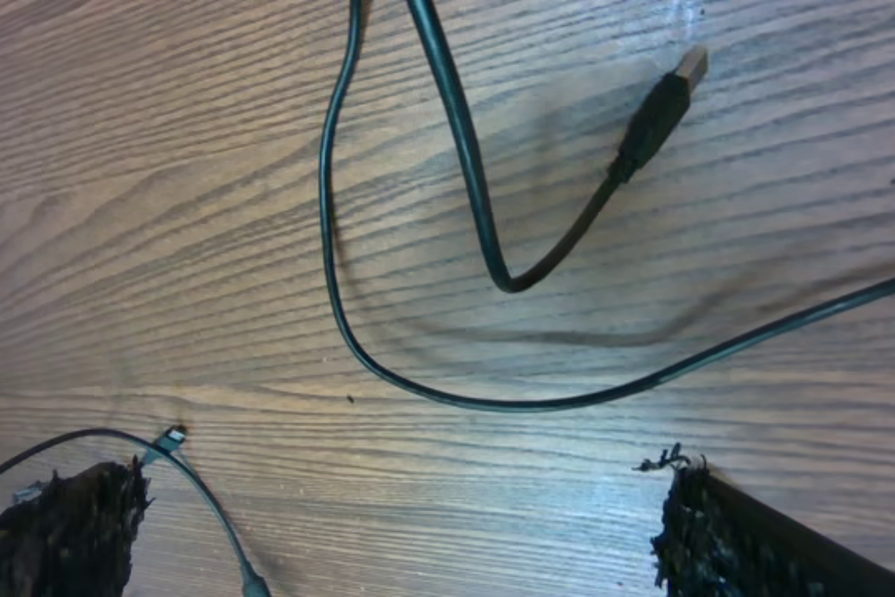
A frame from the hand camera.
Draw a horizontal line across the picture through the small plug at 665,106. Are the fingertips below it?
Yes
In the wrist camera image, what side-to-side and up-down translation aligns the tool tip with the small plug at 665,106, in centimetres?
Right: 8.4 cm and up: 5.4 cm
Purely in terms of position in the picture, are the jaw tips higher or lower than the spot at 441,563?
Higher
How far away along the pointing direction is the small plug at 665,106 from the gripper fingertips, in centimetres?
11.4 cm
